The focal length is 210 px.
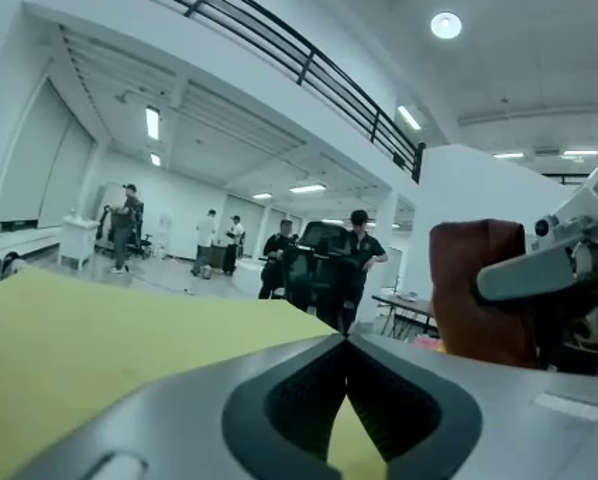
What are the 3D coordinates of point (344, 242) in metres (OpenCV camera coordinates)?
(0.292, 0.015, 1.344)

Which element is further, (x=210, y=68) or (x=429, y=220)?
(x=429, y=220)

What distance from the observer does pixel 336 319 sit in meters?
1.43

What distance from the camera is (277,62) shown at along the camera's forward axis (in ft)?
7.20

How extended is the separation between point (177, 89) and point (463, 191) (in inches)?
181.63

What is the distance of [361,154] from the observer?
284.0cm

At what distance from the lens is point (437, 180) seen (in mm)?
3481

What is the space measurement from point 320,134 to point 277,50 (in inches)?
49.48

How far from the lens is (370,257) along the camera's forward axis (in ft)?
6.87

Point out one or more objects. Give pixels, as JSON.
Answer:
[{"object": "cloth", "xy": [467, 291]}]

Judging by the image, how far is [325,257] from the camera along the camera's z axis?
132.0 centimetres

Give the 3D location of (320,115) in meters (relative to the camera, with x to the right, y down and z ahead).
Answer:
(0.221, -1.534, 2.373)

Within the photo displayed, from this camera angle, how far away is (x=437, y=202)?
3397mm

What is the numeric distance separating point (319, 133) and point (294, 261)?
179.2cm

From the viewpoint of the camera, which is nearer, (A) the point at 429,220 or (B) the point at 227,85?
(B) the point at 227,85

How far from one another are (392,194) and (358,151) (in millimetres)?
1105

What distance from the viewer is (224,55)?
1683 mm
